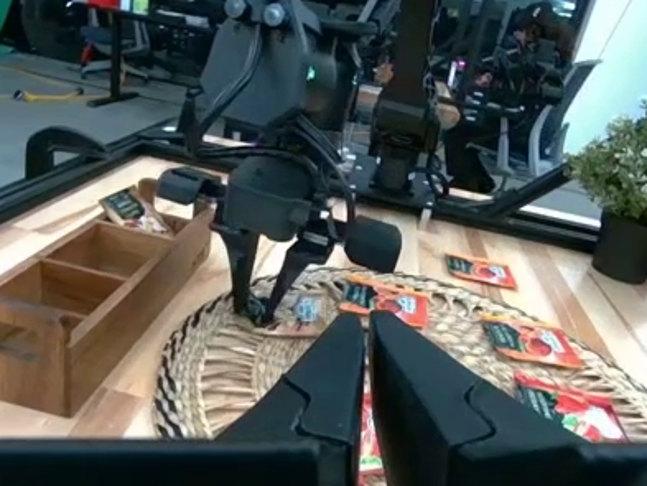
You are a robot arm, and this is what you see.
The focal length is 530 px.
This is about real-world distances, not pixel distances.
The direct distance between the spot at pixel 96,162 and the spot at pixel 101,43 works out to 372.2 centimetres.
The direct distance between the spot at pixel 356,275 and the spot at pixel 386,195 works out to 28.5 centimetres.
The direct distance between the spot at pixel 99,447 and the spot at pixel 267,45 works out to 29.6 centimetres.
